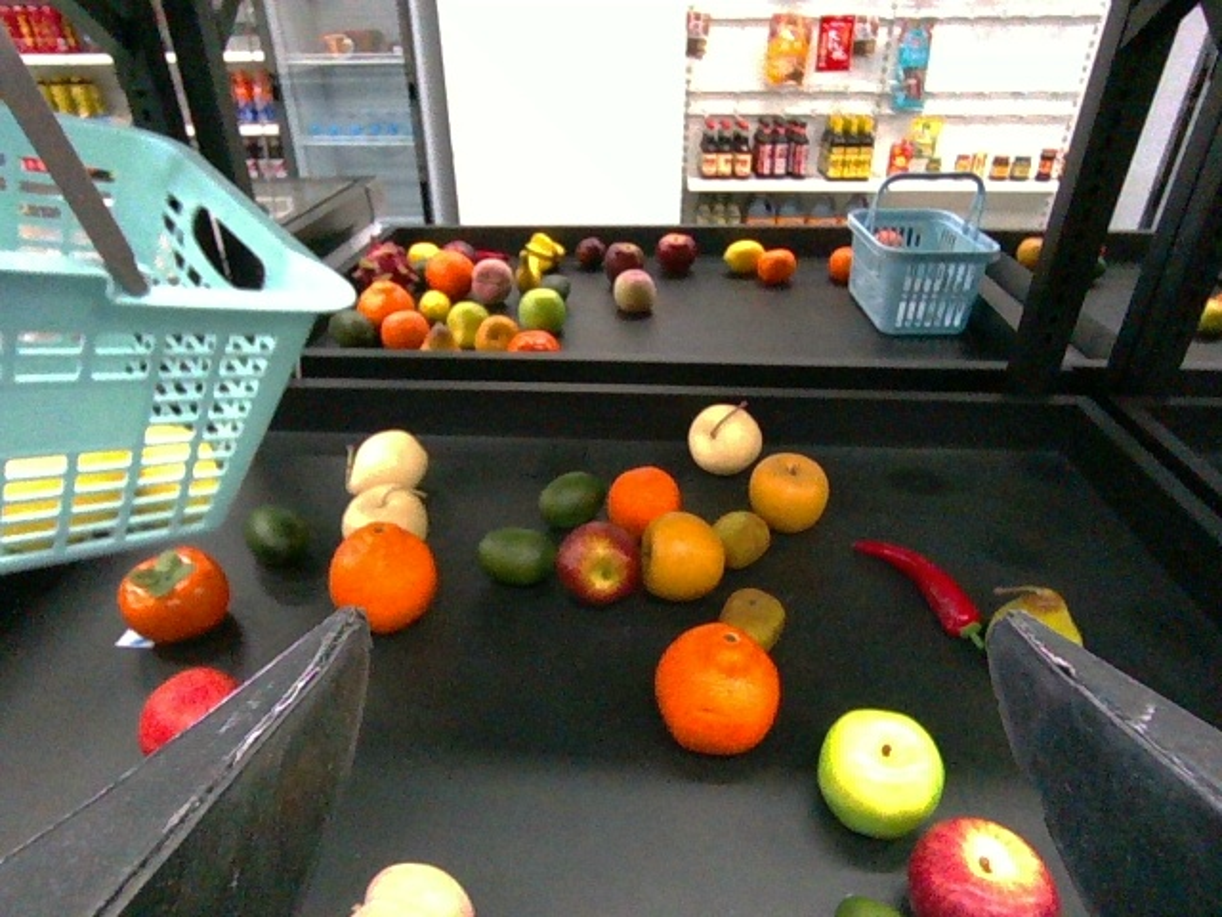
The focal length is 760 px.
Q1. Does `assert z(the red apple @ (980, 868)) >= z(the red chili @ (925, 585))` pass, with z the distance along the camera's optical axis?
A. yes
B. no
A1. B.

Q2. If the arm is centered on the big orange @ (715, 690) and needs to be centered on the red apple @ (980, 868), does it move left or right in the camera view?
A. right
B. left
A2. A.

Q3. At a constant speed, which of the small yellow fruit @ (743, 537) or the green apple @ (883, 770) would the camera reach later if heading straight for it?
A. the small yellow fruit
B. the green apple
A3. A.

Q4. If something struck the red apple @ (980, 868) on its right as seen in the photo, would the red apple @ (980, 868) move toward the middle or the edge of the frame?
A. the edge
B. the middle
A4. B.

Q5. Does the small yellow fruit @ (743, 537) fail to be nearer the camera than the red apple @ (980, 868)?
A. no
B. yes
A5. B.

Q6. Wedging a spacer between the red chili @ (925, 585) and the big orange @ (715, 690), should it be placed just right or left of the big orange @ (715, 690) in the image?
A. right
B. left
A6. A.

